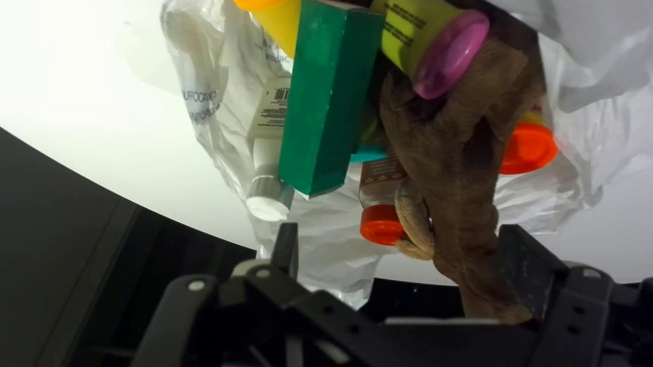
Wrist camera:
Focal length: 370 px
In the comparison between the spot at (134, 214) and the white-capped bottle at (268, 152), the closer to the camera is the white-capped bottle at (268, 152).
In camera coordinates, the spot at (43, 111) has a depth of 416 mm.
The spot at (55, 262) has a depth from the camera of 1312 mm.
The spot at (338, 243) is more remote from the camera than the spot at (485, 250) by 136 mm.
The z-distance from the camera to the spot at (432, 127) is 222 mm.
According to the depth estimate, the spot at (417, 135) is 232 mm from the camera.
